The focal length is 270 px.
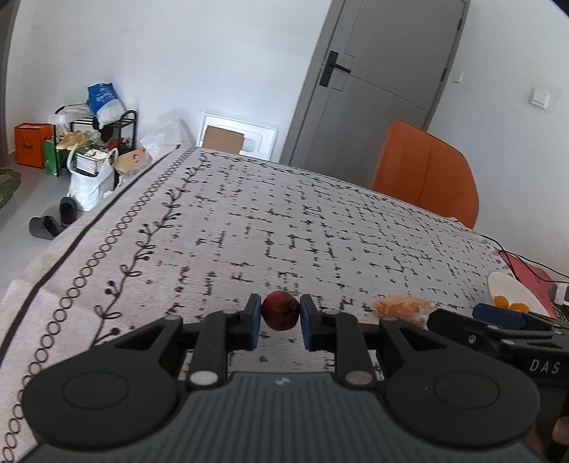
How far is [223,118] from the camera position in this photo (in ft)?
4.841

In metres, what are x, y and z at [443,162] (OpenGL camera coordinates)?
(0.448, 0.213, -0.621)

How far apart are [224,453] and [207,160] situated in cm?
37.1

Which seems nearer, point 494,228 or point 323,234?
point 323,234

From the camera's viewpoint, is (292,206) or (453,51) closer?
(292,206)

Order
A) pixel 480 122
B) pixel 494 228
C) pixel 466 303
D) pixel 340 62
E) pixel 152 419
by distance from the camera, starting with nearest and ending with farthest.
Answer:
pixel 152 419 → pixel 466 303 → pixel 494 228 → pixel 480 122 → pixel 340 62

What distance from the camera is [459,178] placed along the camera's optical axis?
0.629 metres

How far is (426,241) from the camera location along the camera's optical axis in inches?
14.00

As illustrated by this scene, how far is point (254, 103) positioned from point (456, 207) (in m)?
1.258

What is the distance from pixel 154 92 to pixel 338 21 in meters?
1.218

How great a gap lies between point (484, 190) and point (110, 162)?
5.968 ft

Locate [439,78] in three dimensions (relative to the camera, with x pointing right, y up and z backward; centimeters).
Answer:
(98.2, 100.4, -122.1)

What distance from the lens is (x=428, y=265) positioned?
0.963ft

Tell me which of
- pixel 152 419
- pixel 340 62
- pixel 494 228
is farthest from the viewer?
pixel 340 62

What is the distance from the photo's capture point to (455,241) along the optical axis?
15.39 inches

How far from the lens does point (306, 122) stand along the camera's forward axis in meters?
1.450

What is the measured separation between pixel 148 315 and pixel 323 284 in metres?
0.136

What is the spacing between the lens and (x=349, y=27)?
3.627 feet

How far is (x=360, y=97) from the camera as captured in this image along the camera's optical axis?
1.352 m

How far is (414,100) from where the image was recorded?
1.331 meters

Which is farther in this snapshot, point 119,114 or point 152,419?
point 119,114

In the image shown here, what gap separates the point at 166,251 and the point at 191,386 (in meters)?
0.158

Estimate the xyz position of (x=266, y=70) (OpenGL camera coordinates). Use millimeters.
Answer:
(-93, 969, -1314)
